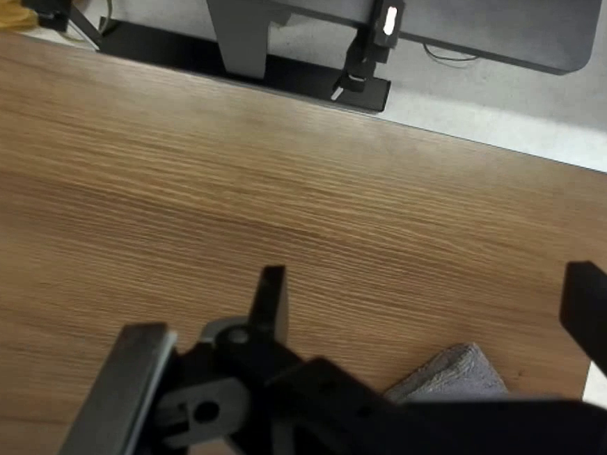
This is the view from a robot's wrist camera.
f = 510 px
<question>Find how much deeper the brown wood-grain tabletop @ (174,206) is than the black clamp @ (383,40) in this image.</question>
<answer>0.084 meters.</answer>
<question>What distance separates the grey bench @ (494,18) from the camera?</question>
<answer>0.410 meters.</answer>
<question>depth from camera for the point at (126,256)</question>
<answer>0.454 meters.</answer>
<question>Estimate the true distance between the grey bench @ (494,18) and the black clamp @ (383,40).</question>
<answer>0.114 meters.</answer>
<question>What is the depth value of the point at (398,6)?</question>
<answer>0.369 meters.</answer>
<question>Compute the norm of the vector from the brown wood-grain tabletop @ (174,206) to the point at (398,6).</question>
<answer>0.245 meters.</answer>
